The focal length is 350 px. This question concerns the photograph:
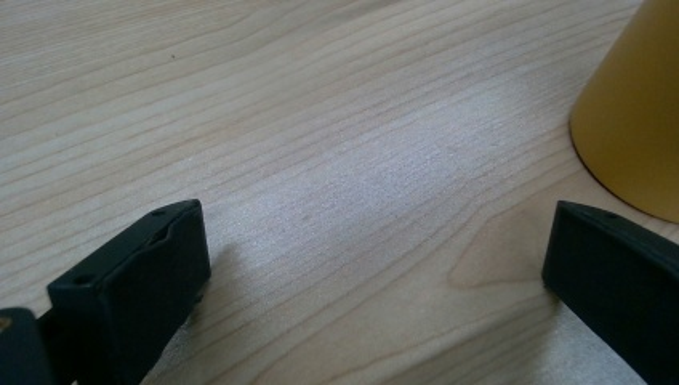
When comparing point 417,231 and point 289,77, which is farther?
point 289,77

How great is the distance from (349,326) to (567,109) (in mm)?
106

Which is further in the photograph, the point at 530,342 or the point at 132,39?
the point at 132,39

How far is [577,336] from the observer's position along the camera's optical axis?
90 mm

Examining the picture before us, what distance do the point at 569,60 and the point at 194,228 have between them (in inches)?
5.75

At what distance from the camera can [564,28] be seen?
141 mm

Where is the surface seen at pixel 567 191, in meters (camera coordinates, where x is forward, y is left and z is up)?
(0.108, -0.072, 0.000)

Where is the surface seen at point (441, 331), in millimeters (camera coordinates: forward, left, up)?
(90, -27, -36)

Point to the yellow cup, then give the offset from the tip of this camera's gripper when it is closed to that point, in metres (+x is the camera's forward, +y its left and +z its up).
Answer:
[633, 121], offset (-0.020, -0.069, 0.026)

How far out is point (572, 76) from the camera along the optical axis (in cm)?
12.9

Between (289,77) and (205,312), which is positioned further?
(289,77)

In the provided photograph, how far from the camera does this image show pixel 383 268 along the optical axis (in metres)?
0.098

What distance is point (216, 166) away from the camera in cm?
11.2

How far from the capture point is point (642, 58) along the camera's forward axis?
87 mm

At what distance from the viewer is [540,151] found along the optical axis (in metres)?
0.115

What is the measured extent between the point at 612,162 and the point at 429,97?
0.195ft

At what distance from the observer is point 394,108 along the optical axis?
0.123m

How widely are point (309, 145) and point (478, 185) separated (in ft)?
0.182
